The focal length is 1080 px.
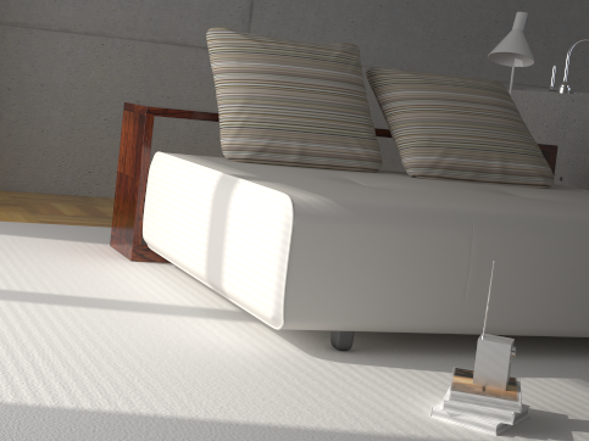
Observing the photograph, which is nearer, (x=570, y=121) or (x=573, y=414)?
(x=573, y=414)

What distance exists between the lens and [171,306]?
407 centimetres

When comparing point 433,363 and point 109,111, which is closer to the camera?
point 433,363

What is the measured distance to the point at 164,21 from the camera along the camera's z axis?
7258 mm

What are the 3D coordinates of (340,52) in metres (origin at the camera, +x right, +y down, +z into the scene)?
(0.22, -0.80, 5.14)

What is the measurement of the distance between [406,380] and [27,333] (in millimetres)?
1201

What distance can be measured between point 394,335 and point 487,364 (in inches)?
39.1

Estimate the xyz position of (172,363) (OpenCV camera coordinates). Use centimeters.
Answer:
(-37, 43, 327)

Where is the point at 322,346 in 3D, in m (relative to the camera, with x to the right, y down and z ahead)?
(0.09, 0.43, 3.74)

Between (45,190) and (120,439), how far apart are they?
15.7 feet

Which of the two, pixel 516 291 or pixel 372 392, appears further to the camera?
pixel 516 291

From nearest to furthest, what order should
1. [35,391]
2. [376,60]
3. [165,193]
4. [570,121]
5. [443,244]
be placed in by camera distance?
[35,391] → [443,244] → [165,193] → [570,121] → [376,60]

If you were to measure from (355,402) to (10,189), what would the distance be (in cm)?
446

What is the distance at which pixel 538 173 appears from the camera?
205 inches

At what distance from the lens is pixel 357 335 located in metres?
3.98

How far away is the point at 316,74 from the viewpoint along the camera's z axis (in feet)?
16.3

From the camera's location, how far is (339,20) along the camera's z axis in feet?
25.6

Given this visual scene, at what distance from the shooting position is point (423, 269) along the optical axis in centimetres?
368

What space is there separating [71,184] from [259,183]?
11.9 ft

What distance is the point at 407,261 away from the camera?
3651 mm

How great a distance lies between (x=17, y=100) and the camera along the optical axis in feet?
22.8

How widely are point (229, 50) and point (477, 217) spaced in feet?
5.44

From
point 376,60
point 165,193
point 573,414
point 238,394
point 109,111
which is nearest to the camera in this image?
point 238,394
